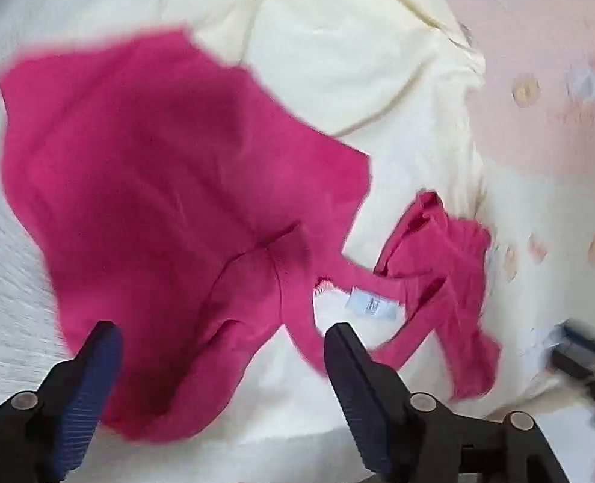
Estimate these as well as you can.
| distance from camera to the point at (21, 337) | 14.1 cm |
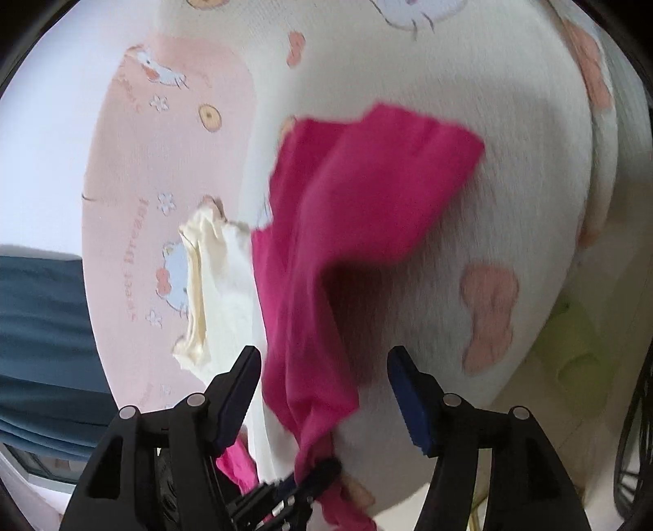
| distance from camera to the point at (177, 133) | 38.5 cm |
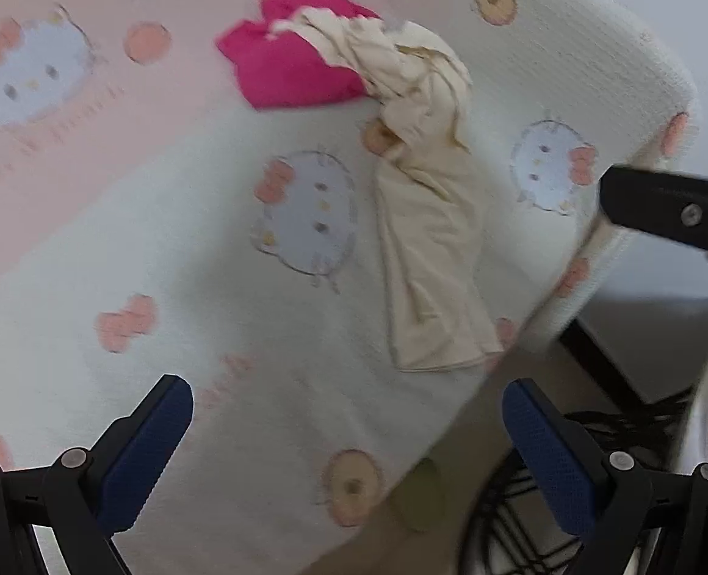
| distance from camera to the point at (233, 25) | 39.0 cm |
